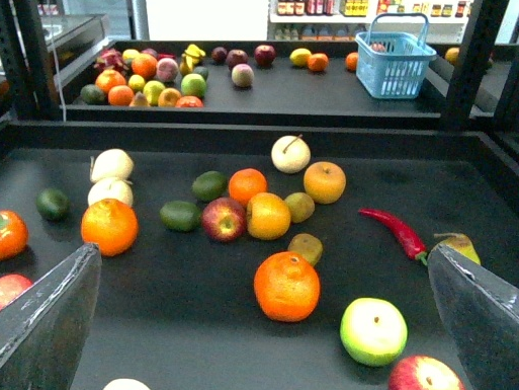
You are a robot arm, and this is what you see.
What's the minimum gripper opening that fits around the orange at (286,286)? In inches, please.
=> 3.8 inches.
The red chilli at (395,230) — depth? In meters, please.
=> 0.747 meters.
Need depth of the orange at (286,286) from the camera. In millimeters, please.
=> 555 millimeters.
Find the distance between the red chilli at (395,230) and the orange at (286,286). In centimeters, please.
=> 30.2 centimeters.
